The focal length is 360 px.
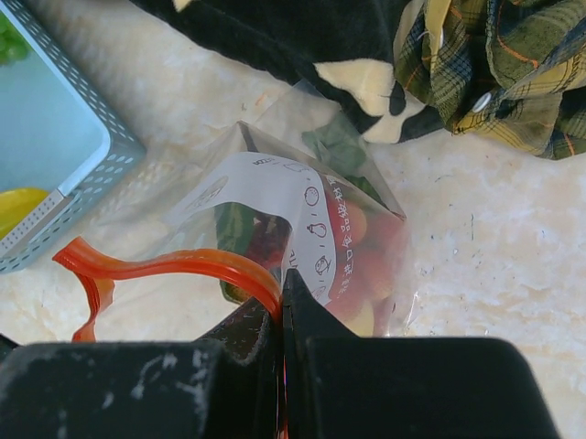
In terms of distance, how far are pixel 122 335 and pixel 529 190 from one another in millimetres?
436

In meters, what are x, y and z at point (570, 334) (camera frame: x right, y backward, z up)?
(0.266, -0.339, -0.107)

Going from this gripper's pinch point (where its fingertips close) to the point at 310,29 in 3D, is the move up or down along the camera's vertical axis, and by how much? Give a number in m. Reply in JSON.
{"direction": "up", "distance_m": 0.158}

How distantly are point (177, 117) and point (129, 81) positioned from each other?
0.06 meters

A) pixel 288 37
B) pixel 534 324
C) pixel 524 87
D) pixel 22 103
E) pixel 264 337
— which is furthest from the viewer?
pixel 22 103

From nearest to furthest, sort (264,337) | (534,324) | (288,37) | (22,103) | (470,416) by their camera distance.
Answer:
1. (470,416)
2. (264,337)
3. (288,37)
4. (534,324)
5. (22,103)

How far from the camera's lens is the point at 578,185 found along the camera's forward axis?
13.17 inches

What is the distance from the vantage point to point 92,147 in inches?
14.61

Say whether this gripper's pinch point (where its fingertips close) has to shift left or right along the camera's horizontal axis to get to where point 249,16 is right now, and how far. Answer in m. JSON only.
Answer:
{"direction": "left", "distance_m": 0.029}

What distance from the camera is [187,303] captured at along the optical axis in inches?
14.63

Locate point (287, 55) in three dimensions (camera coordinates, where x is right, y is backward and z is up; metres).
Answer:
(-0.005, -0.286, 0.134)

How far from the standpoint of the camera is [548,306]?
1.116ft

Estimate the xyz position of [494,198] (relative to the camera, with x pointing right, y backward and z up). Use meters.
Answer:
(0.194, -0.342, 0.024)

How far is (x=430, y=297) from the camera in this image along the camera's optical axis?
0.35 meters

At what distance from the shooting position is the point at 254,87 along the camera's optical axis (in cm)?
35.8

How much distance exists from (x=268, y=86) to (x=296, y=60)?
0.08 meters

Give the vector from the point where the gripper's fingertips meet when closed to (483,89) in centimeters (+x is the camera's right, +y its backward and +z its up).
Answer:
(11.1, -5.1, 9.5)

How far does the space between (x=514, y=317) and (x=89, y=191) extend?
1.388 ft

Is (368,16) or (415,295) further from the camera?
(415,295)

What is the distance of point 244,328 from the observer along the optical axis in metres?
0.08

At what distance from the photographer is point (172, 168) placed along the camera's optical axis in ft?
1.21

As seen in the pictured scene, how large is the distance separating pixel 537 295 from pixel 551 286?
0.050 ft

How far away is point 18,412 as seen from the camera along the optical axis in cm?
3.0

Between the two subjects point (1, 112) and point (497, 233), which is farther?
point (1, 112)

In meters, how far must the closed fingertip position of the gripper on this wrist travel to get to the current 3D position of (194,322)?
0.26

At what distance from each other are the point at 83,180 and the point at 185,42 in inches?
6.93

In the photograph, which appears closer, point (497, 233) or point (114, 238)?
point (497, 233)
